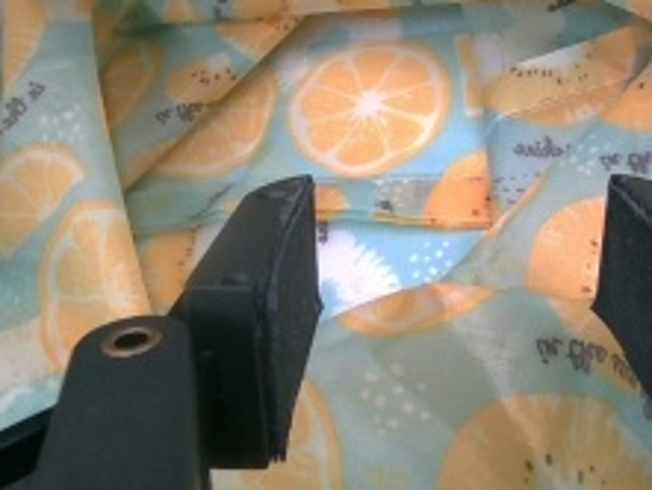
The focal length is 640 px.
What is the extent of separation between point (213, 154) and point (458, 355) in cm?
12.8

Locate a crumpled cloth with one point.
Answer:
(390, 75)

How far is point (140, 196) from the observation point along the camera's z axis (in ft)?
0.680

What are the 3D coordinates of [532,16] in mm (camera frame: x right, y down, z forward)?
(58, -64, 171)

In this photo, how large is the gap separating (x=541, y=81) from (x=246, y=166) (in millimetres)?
91

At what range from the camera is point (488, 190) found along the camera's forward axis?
0.160 m

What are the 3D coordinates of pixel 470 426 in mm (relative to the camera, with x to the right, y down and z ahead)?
(22, 27, 96)

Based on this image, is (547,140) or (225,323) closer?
(225,323)

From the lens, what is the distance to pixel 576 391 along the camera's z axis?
92 millimetres

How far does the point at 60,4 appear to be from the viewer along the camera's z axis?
185mm

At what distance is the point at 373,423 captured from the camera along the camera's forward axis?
101 mm

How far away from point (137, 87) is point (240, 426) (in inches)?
5.95

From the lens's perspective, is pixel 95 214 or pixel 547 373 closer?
pixel 547 373

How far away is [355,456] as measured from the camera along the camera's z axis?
100 millimetres

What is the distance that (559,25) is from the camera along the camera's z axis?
16.6 centimetres

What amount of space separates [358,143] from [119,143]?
2.78 inches

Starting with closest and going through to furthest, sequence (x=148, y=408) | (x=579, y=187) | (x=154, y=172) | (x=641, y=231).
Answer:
(x=148, y=408)
(x=641, y=231)
(x=579, y=187)
(x=154, y=172)

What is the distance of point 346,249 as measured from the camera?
17.0cm
